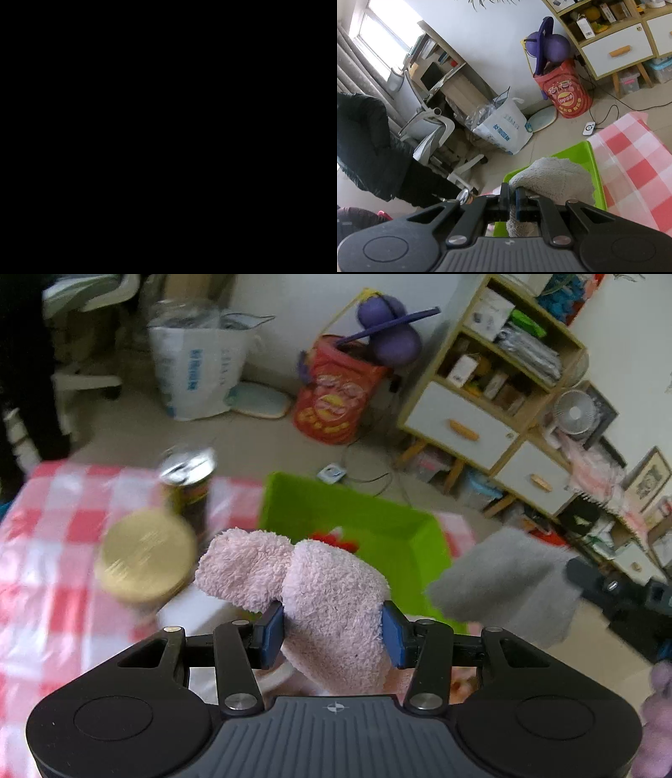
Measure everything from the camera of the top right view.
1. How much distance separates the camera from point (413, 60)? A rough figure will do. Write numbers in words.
one hundred forty-nine centimetres
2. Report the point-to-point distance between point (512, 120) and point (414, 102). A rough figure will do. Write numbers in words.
seventy-four centimetres
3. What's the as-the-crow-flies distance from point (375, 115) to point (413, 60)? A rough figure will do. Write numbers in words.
one hundred twelve centimetres
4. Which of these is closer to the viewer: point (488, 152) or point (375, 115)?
point (375, 115)
